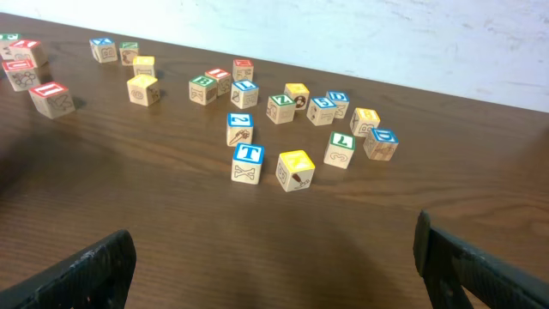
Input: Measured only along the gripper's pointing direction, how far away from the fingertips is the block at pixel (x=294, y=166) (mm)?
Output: 181 mm.
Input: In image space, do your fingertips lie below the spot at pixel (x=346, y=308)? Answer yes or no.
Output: No.
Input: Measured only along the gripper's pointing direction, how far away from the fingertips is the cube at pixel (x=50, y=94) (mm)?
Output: 248 mm.
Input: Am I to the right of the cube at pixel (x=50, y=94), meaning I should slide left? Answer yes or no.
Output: Yes.
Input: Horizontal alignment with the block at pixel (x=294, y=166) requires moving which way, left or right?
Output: Right.
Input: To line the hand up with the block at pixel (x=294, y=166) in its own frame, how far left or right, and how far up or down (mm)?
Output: 22 mm right / 60 mm down.
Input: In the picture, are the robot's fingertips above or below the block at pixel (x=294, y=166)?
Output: Below.
